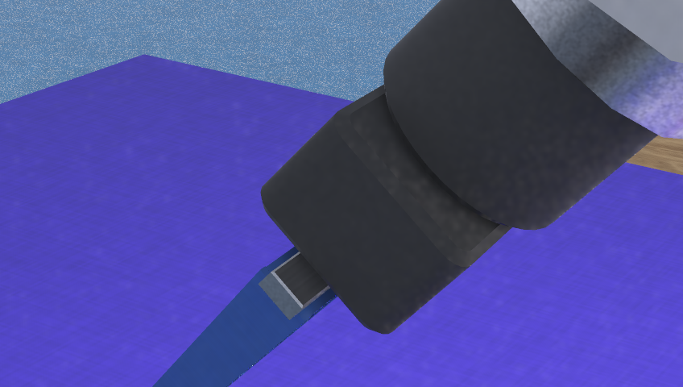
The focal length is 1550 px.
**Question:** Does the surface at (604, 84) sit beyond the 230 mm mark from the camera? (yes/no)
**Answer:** yes

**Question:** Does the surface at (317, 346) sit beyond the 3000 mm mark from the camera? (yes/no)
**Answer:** no

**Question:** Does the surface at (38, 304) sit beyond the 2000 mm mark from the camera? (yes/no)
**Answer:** no

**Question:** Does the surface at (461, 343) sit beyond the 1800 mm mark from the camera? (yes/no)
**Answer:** no

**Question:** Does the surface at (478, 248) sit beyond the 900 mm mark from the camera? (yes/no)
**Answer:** no

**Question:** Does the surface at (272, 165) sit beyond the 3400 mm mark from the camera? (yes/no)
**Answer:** no

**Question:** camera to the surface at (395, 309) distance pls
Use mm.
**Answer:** Somewhere near 368 mm.

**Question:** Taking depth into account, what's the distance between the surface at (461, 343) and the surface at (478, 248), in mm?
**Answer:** I get 726 mm.

